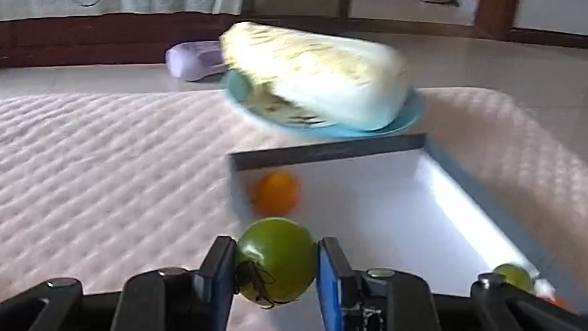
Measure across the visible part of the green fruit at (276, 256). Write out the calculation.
Actual size: about 2.7 cm
Edge pixels: (276, 217), (276, 304)
Size in pixels = 304 - 217 = 87 px
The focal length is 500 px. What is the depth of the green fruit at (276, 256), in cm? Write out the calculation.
Depth = focal length * actual size / size in pixels = 500 * 2.7 / 87 = 15.5 cm
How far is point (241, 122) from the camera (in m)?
0.498
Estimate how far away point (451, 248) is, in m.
0.351
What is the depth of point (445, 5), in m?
3.169
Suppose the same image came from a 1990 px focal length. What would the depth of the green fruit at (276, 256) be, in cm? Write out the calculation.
Depth = focal length * actual size / size in pixels = 1990 * 2.7 / 87 = 61.8 cm
